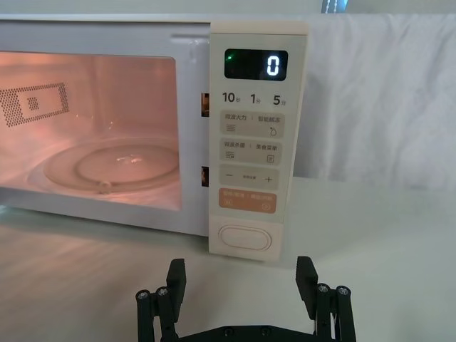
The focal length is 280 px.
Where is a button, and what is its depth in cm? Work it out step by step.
Location: (244, 239)
Endpoints: (219, 235), (271, 241)
Size in the image = √((271 − 219)² + (241 − 235)²) = 52 px
Physical size ≈ 5.6 cm
Depth = focal length × physical size / size in the image = 280 × 5.6 / 52 = 30.2 cm
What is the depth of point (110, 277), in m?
0.301
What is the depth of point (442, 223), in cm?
42.1
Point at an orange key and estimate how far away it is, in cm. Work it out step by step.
Location: (247, 201)
Endpoints: (219, 197), (276, 204)
Size in the image = √((276 − 219)² + (204 − 197)²) = 57 px
Physical size ≈ 5.9 cm
Depth = focal length × physical size / size in the image = 280 × 5.9 / 57 = 29.0 cm
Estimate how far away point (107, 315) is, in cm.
25.9
